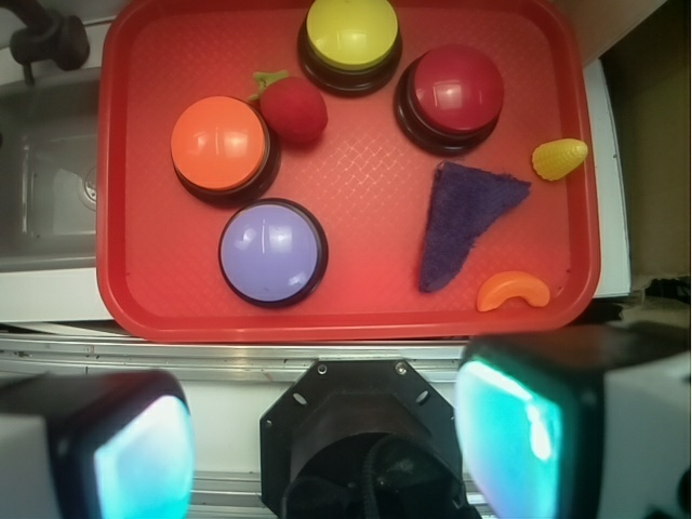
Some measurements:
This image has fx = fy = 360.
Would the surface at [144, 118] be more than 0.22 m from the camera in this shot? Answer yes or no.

yes

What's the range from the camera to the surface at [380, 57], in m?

approximately 0.27 m

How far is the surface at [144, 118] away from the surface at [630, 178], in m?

approximately 0.43 m

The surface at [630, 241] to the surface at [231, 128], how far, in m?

approximately 0.35 m

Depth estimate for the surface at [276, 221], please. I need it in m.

approximately 0.26 m

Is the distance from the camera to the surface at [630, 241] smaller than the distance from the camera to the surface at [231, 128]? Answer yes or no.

no

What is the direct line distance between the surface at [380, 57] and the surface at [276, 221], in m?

approximately 0.15 m

